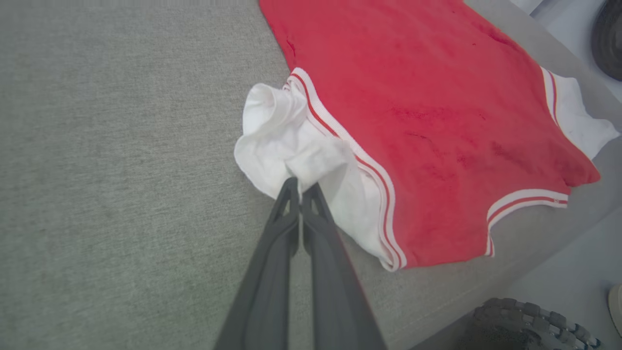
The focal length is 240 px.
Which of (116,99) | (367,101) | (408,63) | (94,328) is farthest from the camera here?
(408,63)

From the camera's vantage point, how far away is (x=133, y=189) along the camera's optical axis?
0.442 ft

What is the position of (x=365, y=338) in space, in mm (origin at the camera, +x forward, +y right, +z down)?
(49, 12, 37)

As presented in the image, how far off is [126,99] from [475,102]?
30.6cm

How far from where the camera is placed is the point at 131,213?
130 mm

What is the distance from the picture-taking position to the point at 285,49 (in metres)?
0.21

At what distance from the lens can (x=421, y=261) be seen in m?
0.16

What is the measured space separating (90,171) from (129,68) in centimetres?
8.3

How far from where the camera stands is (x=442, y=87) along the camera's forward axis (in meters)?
0.24

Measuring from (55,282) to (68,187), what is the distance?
0.05 m

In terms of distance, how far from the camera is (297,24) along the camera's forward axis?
9.05 inches

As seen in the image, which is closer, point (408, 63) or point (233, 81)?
point (233, 81)

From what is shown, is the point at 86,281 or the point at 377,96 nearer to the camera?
the point at 86,281

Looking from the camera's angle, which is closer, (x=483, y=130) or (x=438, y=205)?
(x=438, y=205)

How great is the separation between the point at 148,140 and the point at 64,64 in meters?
0.09

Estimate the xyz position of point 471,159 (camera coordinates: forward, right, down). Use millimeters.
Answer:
(201, 139, -6)

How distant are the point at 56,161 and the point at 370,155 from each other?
0.650 feet

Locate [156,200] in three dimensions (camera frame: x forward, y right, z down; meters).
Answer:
(0.136, -0.090, 0.019)

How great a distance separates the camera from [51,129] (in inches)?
5.38

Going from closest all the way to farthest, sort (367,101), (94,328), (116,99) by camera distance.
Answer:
(94,328), (116,99), (367,101)

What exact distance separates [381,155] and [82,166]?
0.19 metres

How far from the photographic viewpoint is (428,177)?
183 millimetres

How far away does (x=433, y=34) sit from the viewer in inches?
11.00
